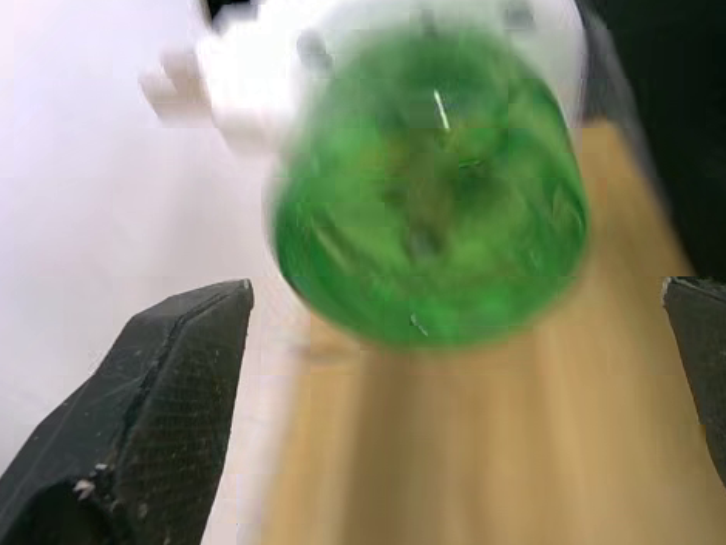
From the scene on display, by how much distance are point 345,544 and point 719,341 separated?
0.331m

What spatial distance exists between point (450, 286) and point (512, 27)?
48 millimetres

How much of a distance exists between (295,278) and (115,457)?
0.047 meters

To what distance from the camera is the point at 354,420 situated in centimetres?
44.3

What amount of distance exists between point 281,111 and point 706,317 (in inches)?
3.20

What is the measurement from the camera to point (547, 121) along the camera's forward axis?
0.093m

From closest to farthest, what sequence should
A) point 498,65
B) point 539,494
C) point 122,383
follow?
point 122,383 < point 498,65 < point 539,494

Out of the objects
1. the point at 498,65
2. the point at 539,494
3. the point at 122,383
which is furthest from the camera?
the point at 539,494

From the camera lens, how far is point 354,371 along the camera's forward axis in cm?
47.8

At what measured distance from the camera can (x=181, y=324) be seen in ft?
0.257

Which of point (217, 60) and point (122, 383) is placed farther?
point (217, 60)

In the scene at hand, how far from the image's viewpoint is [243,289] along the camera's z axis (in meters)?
0.100

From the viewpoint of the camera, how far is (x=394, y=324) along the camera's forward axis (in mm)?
102

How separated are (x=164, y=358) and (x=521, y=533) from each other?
310 millimetres

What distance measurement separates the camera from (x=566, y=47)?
10.7 centimetres

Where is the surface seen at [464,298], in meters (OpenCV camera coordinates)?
(0.016, 0.004, 0.100)

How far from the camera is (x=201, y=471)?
3.12 inches

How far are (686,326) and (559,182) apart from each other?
3.0 cm

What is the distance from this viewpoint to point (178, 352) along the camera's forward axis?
7.5 centimetres

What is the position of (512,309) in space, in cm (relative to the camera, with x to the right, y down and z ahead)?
(2.4, 0.6, 10.0)

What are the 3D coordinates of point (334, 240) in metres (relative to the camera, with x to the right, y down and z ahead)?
(-0.005, -0.006, 0.100)

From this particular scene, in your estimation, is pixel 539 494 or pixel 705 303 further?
pixel 539 494
